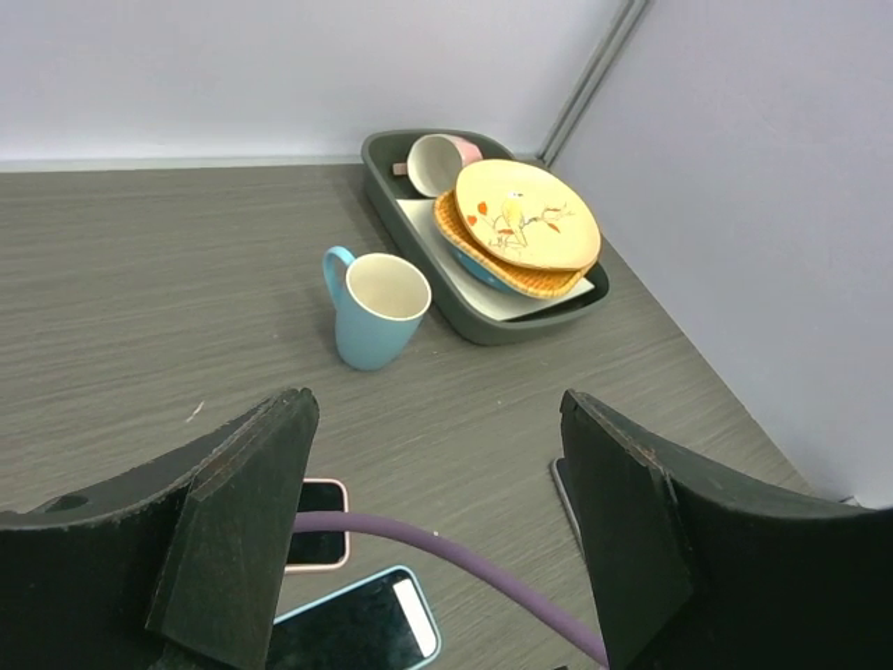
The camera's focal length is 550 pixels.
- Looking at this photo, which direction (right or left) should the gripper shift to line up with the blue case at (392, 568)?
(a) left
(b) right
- a
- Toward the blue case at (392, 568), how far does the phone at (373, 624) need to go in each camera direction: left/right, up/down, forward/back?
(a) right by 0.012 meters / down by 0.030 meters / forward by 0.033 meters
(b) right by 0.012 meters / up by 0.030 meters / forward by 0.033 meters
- b
